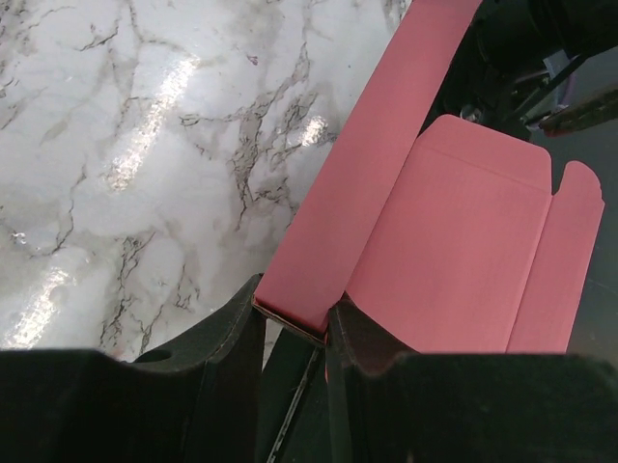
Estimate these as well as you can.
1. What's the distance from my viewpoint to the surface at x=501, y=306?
Its depth is about 17.3 cm.
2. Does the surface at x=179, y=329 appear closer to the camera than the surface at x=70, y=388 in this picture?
No
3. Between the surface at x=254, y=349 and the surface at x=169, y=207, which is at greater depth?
That's the surface at x=169, y=207.
